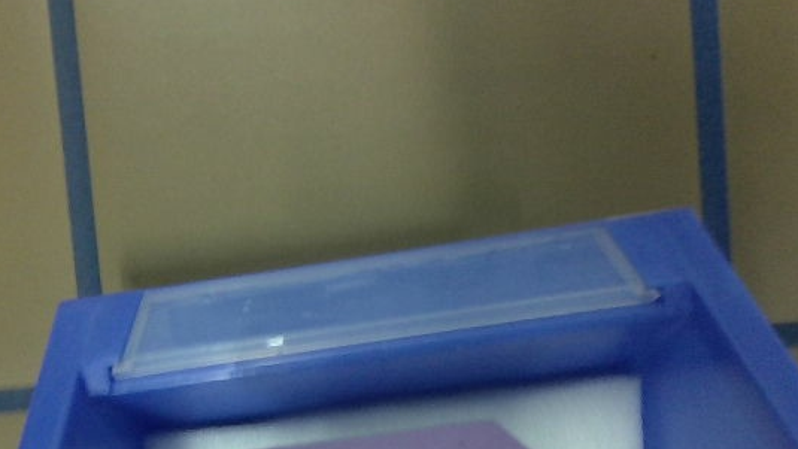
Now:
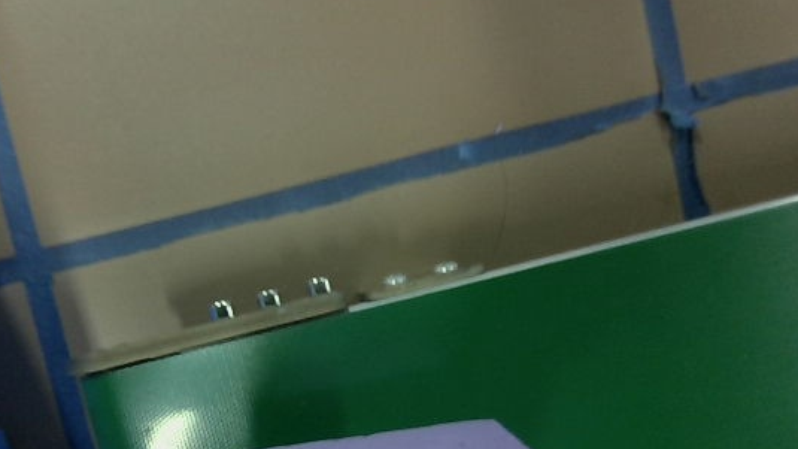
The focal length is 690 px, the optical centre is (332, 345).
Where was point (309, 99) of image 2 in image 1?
out of view
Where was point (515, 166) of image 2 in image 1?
out of view
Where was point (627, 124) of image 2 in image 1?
out of view
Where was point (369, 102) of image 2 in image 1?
out of view
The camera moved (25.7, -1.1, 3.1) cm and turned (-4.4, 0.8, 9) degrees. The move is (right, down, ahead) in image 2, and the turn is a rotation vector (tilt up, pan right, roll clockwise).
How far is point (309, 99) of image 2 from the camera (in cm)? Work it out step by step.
Same point in image 1: out of view, so can't triangulate
Depth by eye ≈ 24.7 cm
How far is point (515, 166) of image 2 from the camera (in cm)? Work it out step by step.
Same point in image 1: out of view, so can't triangulate
Depth by eye ≈ 25.0 cm
